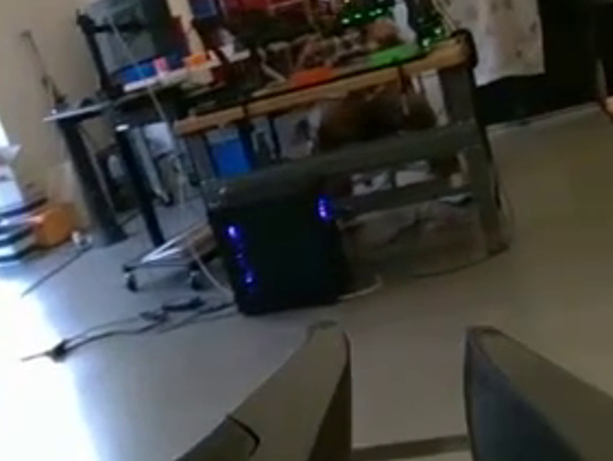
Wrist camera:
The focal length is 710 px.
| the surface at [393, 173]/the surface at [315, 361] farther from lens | the surface at [393, 173] |
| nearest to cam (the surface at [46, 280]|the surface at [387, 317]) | the surface at [387, 317] |
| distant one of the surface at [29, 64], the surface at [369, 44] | the surface at [29, 64] |
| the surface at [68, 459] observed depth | 239 cm |
